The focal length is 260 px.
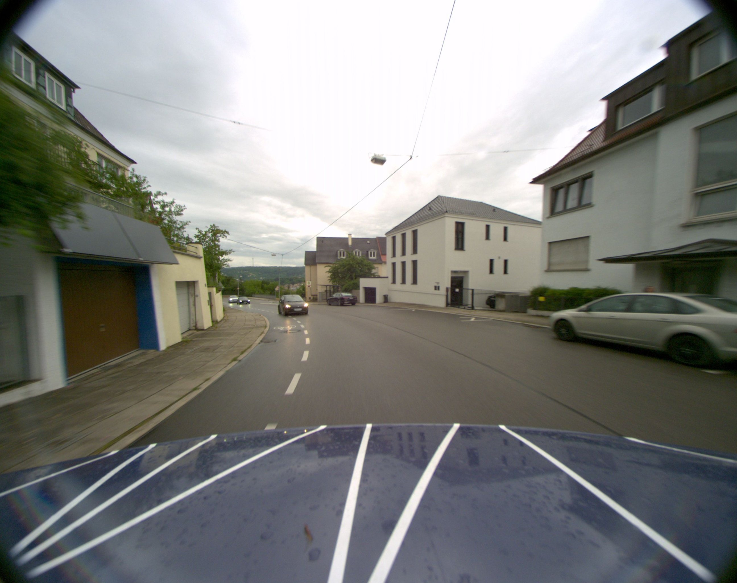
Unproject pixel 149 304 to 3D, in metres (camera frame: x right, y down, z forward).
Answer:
(-5.92, 0.28, 6.95)

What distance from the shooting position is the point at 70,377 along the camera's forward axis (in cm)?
499

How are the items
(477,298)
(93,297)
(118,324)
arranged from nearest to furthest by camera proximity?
(93,297) < (118,324) < (477,298)

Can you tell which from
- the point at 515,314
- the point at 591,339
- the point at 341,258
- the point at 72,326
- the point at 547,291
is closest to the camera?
the point at 72,326

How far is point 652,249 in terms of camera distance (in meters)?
9.71

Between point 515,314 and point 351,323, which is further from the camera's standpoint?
point 515,314

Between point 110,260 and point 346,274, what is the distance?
115 ft

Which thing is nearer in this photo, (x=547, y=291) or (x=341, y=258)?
(x=547, y=291)

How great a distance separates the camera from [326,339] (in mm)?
9110

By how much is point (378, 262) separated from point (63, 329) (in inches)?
1656

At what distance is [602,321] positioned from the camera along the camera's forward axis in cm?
663

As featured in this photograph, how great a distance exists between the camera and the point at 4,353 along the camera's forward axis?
3950mm

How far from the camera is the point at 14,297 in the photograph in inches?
157

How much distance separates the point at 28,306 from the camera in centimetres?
403

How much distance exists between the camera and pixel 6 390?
397 cm

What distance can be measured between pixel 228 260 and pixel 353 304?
1461cm

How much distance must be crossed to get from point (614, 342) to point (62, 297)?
11954 millimetres

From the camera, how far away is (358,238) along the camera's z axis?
5021 centimetres

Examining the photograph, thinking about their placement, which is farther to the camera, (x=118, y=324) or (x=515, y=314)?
(x=515, y=314)

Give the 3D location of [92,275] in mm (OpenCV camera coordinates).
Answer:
(-5961, -398, 5561)

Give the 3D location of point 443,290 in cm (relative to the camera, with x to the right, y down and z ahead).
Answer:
(602, -33, 2110)

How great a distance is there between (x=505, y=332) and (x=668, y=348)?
4.64 m

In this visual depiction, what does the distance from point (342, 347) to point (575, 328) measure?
6718mm
